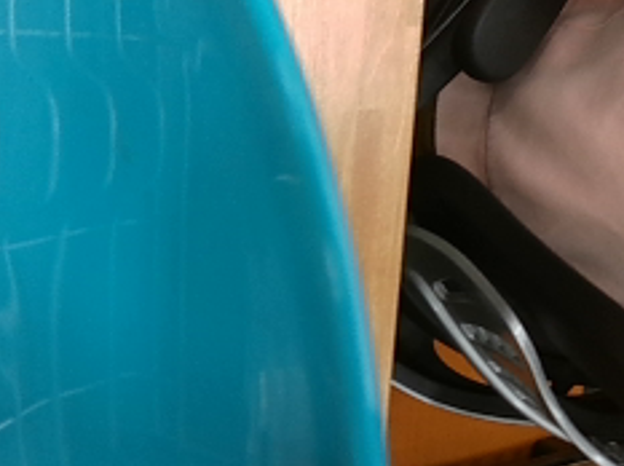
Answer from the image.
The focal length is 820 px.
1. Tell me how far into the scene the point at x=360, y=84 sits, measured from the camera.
Approximately 17.0 in.
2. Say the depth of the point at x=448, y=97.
Approximately 27.6 in.
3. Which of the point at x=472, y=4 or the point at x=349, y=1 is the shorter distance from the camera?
The point at x=349, y=1.
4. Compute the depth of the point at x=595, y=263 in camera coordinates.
Approximately 23.3 in.
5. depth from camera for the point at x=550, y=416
Approximately 26.5 in.
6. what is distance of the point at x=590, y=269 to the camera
Approximately 23.5 in.
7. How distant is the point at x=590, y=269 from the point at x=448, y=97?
Approximately 7.7 in.
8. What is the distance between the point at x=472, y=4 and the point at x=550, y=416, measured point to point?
Approximately 13.2 in.
